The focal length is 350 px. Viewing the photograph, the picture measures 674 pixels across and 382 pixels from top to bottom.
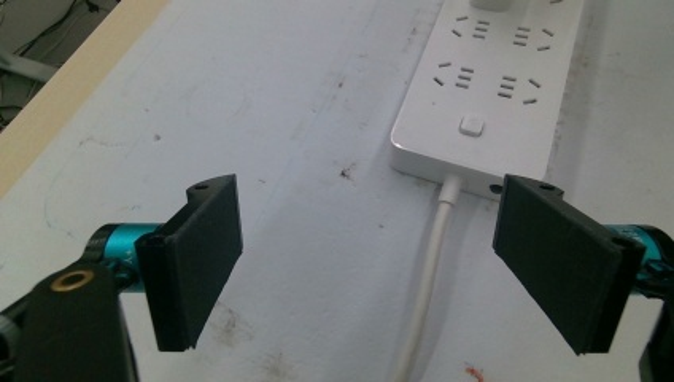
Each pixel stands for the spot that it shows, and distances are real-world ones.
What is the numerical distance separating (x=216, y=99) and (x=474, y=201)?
0.207m

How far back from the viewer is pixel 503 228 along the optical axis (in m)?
0.107

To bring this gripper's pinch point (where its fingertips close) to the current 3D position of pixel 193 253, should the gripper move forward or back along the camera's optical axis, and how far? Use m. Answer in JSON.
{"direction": "back", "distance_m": 0.035}

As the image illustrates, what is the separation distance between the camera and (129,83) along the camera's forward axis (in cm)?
29.8

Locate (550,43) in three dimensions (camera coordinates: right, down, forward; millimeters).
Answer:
(135, -91, 213)

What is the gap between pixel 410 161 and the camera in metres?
0.205

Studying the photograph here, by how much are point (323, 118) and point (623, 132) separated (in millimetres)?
193

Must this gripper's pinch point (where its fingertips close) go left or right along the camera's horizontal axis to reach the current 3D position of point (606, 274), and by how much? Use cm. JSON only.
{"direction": "right", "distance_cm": 4.2}

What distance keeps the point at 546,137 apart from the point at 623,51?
11.8cm

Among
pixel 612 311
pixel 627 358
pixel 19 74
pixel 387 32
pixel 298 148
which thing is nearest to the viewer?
pixel 612 311

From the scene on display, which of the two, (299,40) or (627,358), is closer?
(627,358)

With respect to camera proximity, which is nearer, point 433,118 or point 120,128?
point 433,118

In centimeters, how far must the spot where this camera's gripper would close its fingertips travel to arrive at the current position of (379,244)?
9.9

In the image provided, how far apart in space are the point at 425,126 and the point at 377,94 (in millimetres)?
65

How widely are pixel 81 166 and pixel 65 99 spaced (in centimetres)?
10.3

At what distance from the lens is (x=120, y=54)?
0.333m

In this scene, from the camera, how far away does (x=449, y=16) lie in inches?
9.23

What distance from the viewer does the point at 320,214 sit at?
22.0 cm

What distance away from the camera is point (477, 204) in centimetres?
20.8

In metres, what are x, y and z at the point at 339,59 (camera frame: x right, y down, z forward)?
(0.003, -0.103, 0.273)

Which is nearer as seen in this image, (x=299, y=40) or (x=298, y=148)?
(x=298, y=148)

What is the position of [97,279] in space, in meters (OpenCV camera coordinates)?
(-0.045, 0.017, 0.065)

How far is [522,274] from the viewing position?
0.310ft

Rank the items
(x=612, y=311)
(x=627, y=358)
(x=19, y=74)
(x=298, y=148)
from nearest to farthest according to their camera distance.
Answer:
(x=612, y=311)
(x=627, y=358)
(x=298, y=148)
(x=19, y=74)

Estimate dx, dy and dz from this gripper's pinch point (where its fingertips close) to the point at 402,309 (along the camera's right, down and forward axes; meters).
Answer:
(0.026, 0.059, 0.076)

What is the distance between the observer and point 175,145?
0.262 m

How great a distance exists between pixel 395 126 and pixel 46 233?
25.7 centimetres
